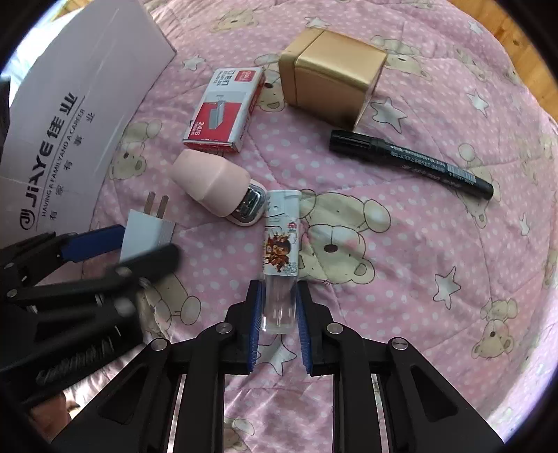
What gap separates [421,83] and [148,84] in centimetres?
25.1

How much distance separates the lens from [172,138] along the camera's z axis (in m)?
0.141

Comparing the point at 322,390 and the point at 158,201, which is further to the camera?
the point at 158,201

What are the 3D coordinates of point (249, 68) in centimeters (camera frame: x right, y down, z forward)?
(-1.9, -11.8, 12.3)

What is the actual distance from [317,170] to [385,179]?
0.144ft

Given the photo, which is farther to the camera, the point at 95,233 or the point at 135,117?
the point at 135,117

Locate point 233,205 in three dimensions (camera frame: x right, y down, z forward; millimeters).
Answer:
(-19, -12, 96)

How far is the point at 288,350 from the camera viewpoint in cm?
11.9

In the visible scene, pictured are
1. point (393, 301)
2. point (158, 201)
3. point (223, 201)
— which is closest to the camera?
point (223, 201)

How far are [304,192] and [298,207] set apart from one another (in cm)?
1.2

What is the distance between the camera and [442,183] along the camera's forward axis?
0.114 m

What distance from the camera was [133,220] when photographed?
4.71 inches

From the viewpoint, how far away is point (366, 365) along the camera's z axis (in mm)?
56

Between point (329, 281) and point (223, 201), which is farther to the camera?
point (329, 281)

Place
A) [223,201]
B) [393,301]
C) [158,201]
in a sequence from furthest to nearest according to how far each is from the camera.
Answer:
[158,201] > [393,301] > [223,201]

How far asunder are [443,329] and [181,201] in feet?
0.676

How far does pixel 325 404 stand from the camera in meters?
0.112

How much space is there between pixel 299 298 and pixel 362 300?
4.1 cm

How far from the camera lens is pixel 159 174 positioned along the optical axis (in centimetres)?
13.9

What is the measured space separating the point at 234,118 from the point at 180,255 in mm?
95

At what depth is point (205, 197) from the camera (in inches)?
3.52

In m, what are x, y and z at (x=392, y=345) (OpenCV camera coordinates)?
(0.043, 0.042, 0.063)

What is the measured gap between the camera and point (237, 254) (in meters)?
0.128
